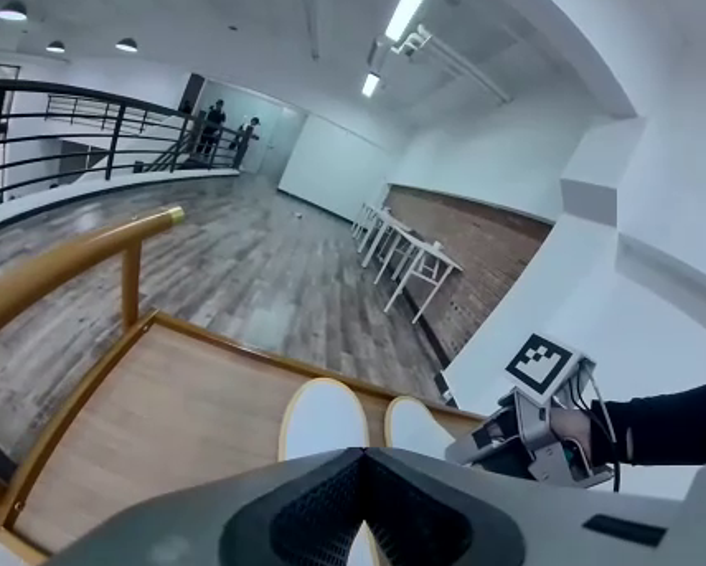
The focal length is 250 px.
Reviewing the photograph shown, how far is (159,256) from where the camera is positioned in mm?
1554

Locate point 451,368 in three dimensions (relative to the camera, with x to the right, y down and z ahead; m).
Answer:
(0.725, 0.616, 1.683)

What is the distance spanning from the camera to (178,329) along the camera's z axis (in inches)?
11.34

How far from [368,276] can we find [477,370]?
2063 mm

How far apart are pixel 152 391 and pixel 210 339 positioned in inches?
4.14

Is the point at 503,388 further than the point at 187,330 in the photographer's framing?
Yes

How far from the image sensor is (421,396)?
59.22 inches

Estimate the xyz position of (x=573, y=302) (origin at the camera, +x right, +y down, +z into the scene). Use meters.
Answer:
(1.159, 0.060, 1.064)

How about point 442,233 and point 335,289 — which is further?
point 442,233

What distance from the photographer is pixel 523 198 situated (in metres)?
1.78

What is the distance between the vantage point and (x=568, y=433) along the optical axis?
15.7 centimetres

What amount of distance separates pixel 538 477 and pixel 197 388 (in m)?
0.36

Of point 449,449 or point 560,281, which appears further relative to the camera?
point 560,281

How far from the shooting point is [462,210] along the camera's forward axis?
2781 mm

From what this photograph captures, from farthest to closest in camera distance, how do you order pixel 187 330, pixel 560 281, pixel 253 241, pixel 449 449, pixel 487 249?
pixel 253 241 → pixel 487 249 → pixel 560 281 → pixel 187 330 → pixel 449 449

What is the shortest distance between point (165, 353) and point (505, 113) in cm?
358.0

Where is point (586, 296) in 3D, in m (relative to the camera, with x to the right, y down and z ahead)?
(1.245, 0.019, 1.049)

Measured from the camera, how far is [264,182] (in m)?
5.36

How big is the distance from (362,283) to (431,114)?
411.7 cm

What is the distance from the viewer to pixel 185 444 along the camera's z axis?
0.17m

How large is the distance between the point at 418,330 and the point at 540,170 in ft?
5.99

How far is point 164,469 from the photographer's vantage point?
0.476ft

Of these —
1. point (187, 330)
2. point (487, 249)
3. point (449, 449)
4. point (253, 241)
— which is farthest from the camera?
point (253, 241)
